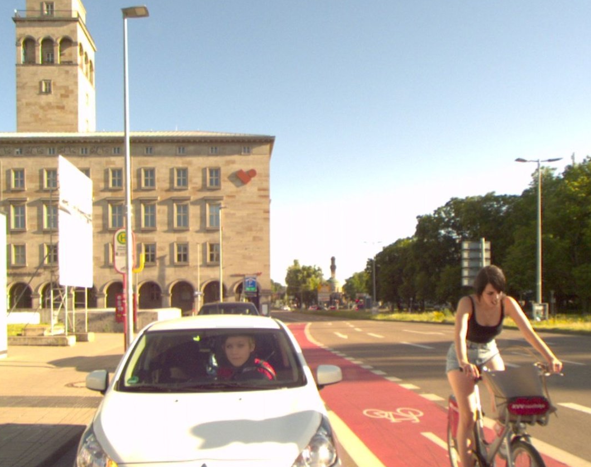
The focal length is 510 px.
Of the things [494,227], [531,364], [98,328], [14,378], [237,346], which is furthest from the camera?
[494,227]

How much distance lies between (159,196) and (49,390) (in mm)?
48414

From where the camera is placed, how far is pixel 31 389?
891 centimetres

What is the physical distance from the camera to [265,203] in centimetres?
5704

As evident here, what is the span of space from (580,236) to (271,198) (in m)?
33.8

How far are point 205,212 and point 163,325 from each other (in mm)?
29475

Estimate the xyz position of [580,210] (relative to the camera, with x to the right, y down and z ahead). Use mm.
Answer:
(28370, -1921, 55622)

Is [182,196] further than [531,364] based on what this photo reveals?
Yes

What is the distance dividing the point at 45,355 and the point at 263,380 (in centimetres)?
1313

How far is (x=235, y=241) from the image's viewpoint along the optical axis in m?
56.1

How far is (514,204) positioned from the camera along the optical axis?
7721cm

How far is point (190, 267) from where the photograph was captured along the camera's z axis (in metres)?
55.2

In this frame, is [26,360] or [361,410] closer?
[361,410]

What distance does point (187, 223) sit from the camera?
64332 millimetres

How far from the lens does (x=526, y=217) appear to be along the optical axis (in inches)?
2912

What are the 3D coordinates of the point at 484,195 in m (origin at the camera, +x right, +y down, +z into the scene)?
(26.61, -4.94, 78.07)

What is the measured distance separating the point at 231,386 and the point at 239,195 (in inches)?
2095

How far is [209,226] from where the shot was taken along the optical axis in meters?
55.9

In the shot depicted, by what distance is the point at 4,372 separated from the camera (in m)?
11.2

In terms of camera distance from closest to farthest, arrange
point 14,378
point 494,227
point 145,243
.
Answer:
point 14,378
point 145,243
point 494,227

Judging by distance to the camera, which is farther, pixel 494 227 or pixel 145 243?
pixel 494 227

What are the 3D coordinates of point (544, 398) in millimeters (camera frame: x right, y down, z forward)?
(1568, 1063, 3294)

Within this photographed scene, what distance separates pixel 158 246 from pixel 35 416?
162ft
